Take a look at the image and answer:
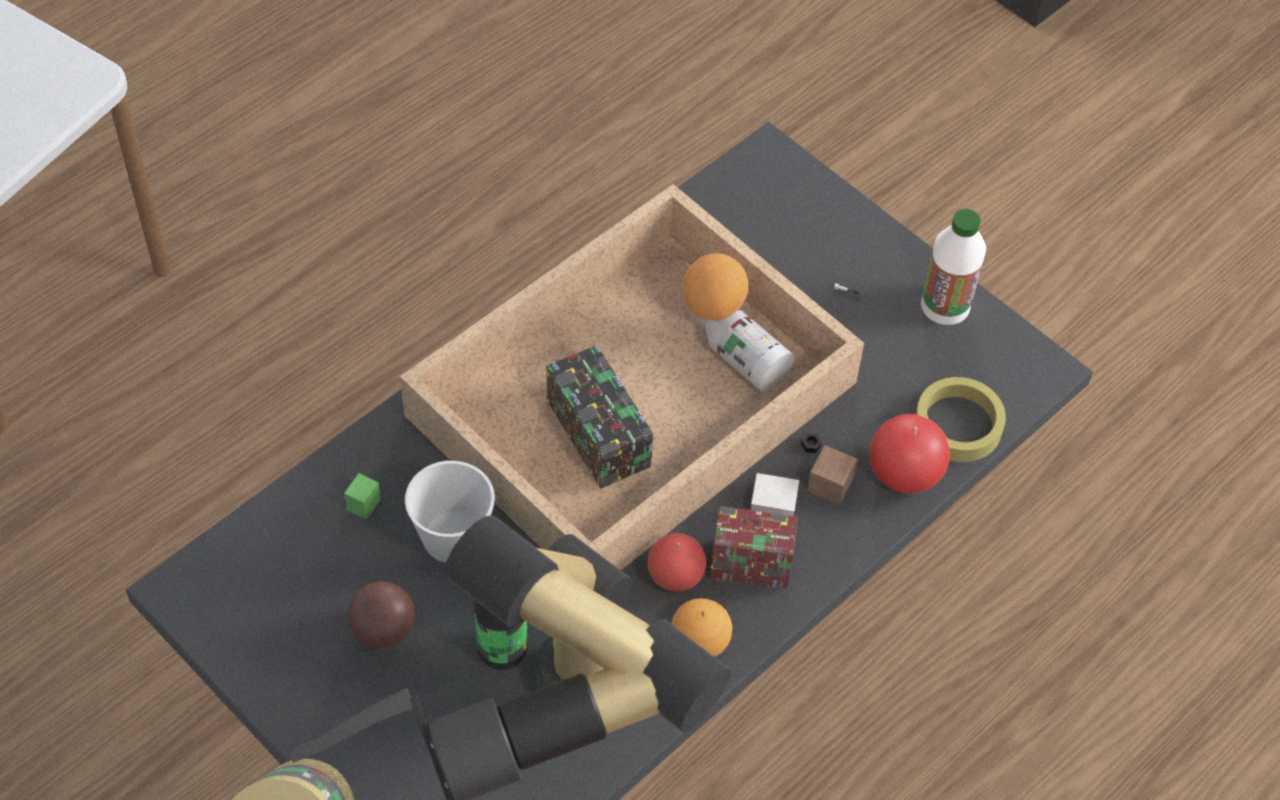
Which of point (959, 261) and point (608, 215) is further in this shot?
point (608, 215)

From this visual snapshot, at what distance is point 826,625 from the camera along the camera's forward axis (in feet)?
10.189

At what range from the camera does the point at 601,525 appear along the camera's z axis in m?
2.187

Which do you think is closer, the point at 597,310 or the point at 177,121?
the point at 597,310

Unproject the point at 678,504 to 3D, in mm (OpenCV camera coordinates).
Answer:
(40, 109, 2157)

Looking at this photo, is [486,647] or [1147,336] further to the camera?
[1147,336]

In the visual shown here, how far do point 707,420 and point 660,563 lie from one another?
0.714ft

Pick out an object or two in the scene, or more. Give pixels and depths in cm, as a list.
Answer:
- cup (447, 504): 218.1 cm
- ball (381, 614): 205.2 cm

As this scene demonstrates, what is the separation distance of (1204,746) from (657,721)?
1255 mm

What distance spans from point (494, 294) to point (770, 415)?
1.322 metres

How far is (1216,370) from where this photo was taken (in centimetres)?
339.3

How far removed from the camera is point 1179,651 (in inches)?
121.99

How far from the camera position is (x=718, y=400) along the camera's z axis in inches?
89.82

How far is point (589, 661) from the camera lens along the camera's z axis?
2.007 meters

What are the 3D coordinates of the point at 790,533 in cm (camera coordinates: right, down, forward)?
(15.3, 13.6, 211.0)

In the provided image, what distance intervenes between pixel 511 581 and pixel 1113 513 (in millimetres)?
1739

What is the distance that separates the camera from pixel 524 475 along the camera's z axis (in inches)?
87.36

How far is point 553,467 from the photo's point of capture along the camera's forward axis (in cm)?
222.6
